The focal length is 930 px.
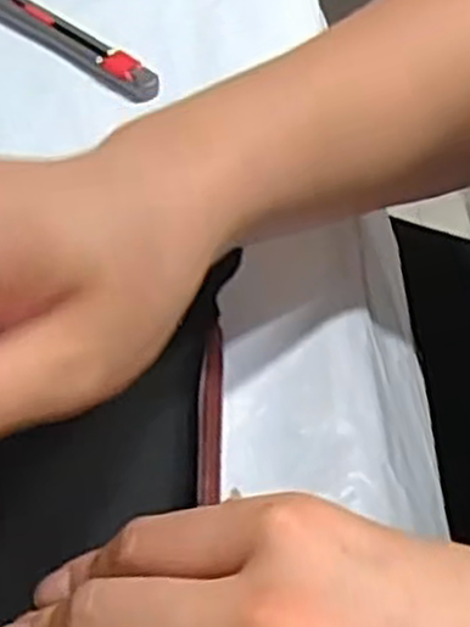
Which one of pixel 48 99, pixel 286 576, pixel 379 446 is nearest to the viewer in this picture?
pixel 286 576

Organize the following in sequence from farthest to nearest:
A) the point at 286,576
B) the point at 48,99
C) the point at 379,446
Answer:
the point at 48,99, the point at 379,446, the point at 286,576

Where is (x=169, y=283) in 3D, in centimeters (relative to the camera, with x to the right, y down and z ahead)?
(-1.6, -0.8, 23.5)

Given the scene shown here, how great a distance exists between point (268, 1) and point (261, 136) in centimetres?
29.1

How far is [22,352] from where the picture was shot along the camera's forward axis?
7.88 inches

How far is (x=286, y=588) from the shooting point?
208 millimetres

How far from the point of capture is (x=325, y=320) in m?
0.368

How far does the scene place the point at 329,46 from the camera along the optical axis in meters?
0.325

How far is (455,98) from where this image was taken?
0.318 m

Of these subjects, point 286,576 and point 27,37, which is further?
point 27,37

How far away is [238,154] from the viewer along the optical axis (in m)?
0.259

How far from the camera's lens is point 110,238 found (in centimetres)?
20.9

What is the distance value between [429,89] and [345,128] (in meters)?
0.041

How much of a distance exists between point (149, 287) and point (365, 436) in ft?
0.457

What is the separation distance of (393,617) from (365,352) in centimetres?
16.3

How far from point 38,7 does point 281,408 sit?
0.847 ft

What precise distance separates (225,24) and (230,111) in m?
0.249

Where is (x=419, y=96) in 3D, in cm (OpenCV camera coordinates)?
(6.2, -7.3, 30.8)

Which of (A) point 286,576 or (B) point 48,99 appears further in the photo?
(B) point 48,99

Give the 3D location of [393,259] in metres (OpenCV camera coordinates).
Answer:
(0.076, -0.026, 0.447)

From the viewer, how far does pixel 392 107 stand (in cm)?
30.3

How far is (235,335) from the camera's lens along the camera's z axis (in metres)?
0.362
